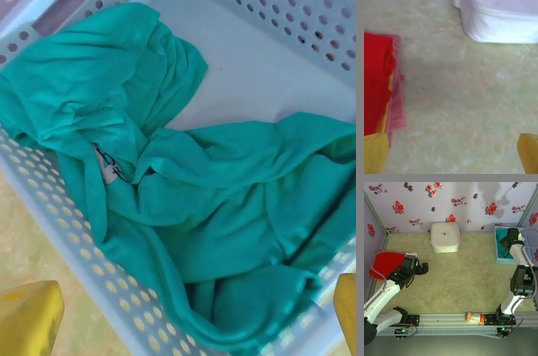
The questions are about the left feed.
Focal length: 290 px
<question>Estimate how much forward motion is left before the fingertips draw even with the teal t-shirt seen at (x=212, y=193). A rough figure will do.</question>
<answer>13 centimeters.</answer>
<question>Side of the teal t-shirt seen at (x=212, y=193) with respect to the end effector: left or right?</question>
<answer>Right.</answer>
